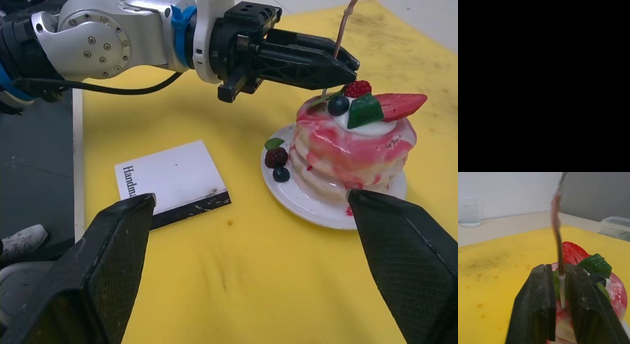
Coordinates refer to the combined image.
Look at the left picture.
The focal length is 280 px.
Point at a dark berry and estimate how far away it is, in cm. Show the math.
Pixel: (338, 106)
Endpoints: (330, 113), (346, 97)
Size in the image = sqrt((346 - 330)^2 + (113 - 97)^2) = 23 px
True size: about 1.5 cm
Distance = focal length * true size / size in the image = 280 * 1.5 / 23 = 18.3 cm
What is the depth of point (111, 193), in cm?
24.0
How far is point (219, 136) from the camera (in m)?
0.284
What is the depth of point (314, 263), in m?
0.203
